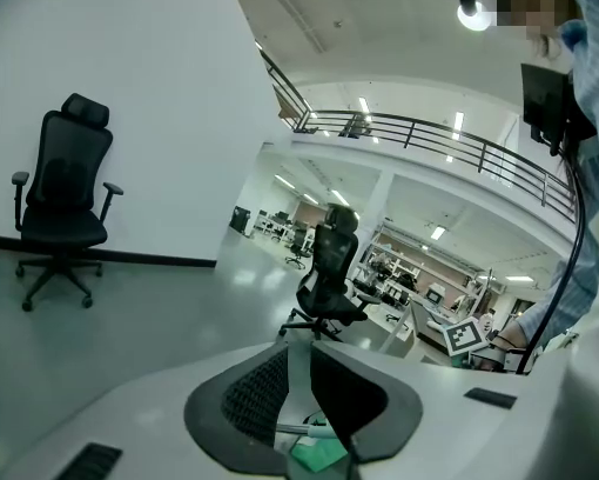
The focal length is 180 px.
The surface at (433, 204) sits 298.6 cm from the camera.
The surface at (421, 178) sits 251.3 cm from the camera.
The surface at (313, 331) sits 149.3 cm from the camera.
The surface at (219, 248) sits 199.5 cm from the camera.
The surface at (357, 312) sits 123.0 cm from the camera.
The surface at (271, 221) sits 514.0 cm from the camera.
